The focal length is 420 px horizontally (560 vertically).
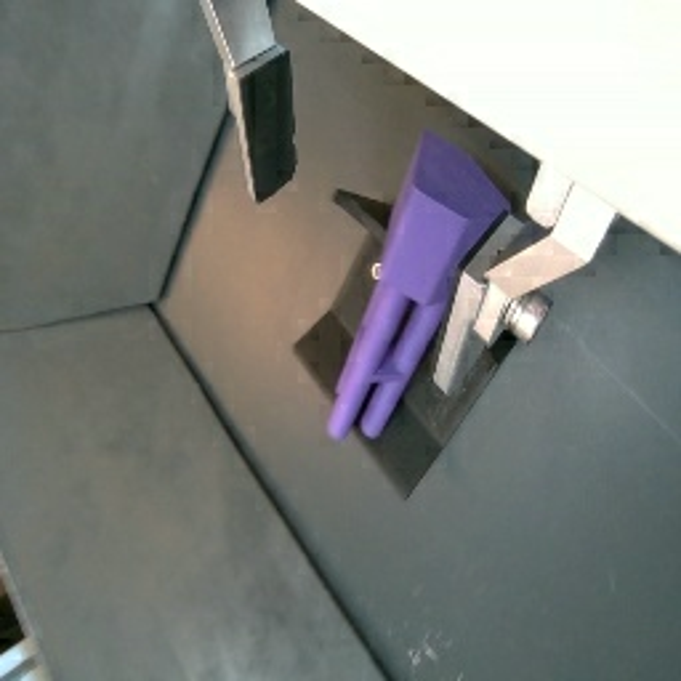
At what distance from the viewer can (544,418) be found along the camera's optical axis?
10.65 inches

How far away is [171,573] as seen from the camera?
36.6 cm

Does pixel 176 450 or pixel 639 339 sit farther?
pixel 176 450

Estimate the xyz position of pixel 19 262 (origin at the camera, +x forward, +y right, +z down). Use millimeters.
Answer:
(420, -320, -60)

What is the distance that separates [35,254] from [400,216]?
0.405 metres

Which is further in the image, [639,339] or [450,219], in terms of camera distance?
[639,339]

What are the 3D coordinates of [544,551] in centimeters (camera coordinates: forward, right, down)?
(27.8, 14.3, 10.7)

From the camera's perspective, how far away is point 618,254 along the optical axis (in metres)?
0.242

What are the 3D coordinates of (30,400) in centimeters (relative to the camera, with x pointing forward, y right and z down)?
(42.1, -30.9, 4.6)

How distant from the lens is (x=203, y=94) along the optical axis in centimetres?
36.9

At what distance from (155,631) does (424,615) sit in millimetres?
226

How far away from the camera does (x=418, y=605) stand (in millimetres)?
329

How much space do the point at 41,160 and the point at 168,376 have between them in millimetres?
190

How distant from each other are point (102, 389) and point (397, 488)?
0.317 m

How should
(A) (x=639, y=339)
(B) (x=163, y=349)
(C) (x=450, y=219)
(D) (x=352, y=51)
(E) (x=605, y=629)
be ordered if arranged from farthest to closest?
(B) (x=163, y=349), (D) (x=352, y=51), (E) (x=605, y=629), (A) (x=639, y=339), (C) (x=450, y=219)

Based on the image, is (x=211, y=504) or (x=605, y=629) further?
(x=211, y=504)

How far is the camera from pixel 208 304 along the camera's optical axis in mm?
419

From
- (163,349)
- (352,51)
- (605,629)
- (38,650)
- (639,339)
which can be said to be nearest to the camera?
(639,339)

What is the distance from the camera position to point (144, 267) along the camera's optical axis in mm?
433

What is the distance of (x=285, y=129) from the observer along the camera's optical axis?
0.153m

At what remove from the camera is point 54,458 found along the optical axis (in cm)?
40.1

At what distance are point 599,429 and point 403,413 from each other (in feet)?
0.412

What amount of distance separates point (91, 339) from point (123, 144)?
0.537ft
